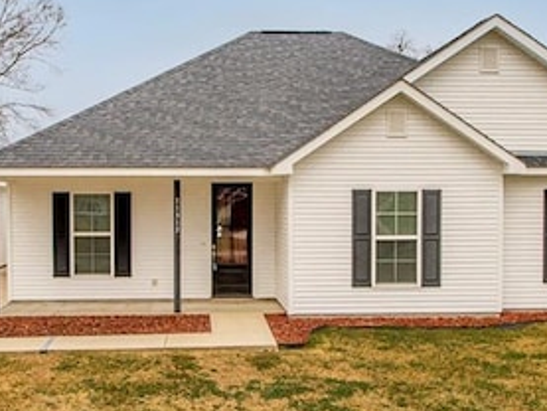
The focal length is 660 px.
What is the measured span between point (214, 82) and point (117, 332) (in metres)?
6.93

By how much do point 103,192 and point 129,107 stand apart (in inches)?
79.8

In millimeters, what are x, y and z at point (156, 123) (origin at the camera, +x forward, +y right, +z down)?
(13364, -2349, -1630)

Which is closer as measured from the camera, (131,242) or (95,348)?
(95,348)

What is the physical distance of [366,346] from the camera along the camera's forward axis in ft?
30.9

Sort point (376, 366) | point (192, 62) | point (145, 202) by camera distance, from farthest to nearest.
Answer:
point (192, 62)
point (145, 202)
point (376, 366)

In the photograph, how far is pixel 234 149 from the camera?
1254 centimetres

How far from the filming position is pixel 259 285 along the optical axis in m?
13.5

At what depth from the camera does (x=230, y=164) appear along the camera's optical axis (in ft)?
39.2

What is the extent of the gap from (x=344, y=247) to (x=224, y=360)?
11.9ft

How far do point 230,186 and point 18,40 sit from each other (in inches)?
889

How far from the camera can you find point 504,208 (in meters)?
12.1

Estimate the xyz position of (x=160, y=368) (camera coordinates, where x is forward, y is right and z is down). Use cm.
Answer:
(814, -141, 204)

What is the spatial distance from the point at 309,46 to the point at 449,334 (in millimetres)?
8975

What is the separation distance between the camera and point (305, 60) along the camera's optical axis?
633 inches

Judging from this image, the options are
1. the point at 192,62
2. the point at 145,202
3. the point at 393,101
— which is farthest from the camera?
the point at 192,62

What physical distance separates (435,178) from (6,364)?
7.34m

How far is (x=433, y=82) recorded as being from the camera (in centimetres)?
1257

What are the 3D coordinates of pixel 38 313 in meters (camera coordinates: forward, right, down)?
(11.83, -4.27, 1.96)

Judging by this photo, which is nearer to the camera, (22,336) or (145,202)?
(22,336)

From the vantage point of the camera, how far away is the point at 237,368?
819cm

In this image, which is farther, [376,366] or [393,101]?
[393,101]

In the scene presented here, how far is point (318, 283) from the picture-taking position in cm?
1138
